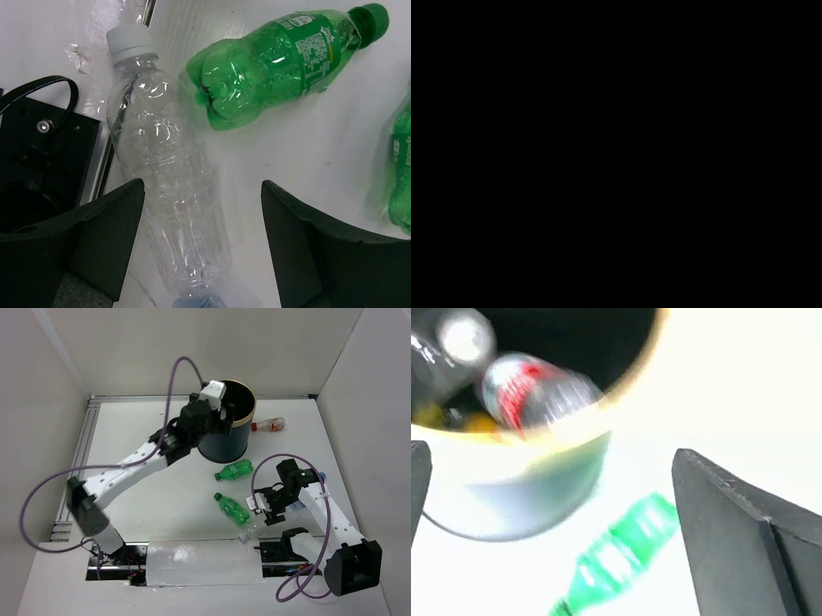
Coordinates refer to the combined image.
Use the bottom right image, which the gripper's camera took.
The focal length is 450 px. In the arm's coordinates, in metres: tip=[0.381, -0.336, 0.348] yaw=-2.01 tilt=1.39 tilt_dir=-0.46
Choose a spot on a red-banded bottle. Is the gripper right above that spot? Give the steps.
Red-banded bottle: pixel (539, 390)
Spot straight below the gripper: (521, 583)
Gap right in the picture: about 0.001 m
Gap up in the picture: about 0.114 m
Picture right, in the arm's axes = (cos(yaw), sin(yaw)) = (cos(-2.01), sin(-2.01)) = (-0.425, -0.905)
Picture up, in the arm's axes = (-sin(yaw), cos(yaw)) = (0.905, -0.425)
Move = gap right * picture right + gap up * picture up = 0.001 * (-0.425, -0.905) + 0.114 * (0.905, -0.425) = (0.103, -0.049) m
Goal = tip + move = (0.381, -0.336) + (0.103, -0.049) = (0.484, -0.385) m
Distance to move = sqrt(0.103^2 + (-0.049)^2) = 0.114 m
Lined up (within 0.02 m)? 0.114 >= 0.02, so no
